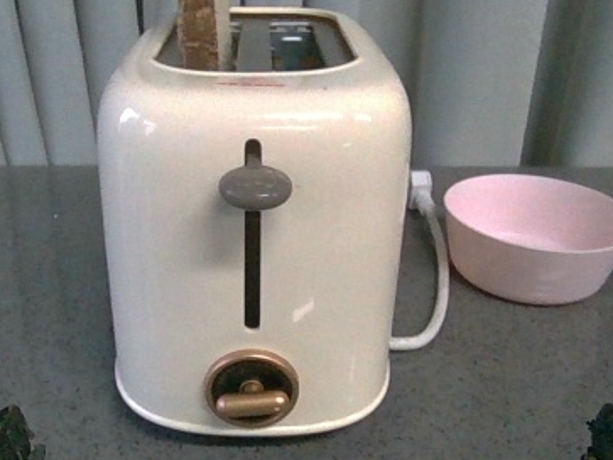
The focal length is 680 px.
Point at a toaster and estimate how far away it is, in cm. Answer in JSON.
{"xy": [255, 180], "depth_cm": 21.6}
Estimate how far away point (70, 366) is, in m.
0.358
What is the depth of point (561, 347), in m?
0.373
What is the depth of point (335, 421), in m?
0.291
